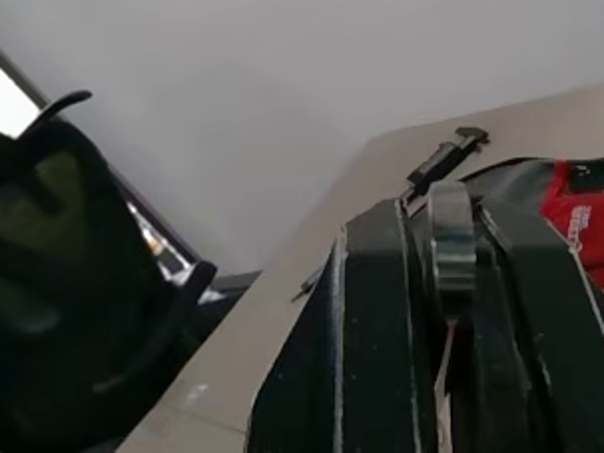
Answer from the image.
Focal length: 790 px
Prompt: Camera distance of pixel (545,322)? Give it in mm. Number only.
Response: 69

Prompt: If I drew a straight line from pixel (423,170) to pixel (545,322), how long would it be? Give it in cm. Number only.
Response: 68.2

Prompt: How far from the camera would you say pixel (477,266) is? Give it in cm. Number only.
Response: 7.8

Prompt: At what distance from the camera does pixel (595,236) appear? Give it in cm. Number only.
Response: 48.7

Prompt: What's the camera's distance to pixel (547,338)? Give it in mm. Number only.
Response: 67

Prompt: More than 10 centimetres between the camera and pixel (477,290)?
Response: no

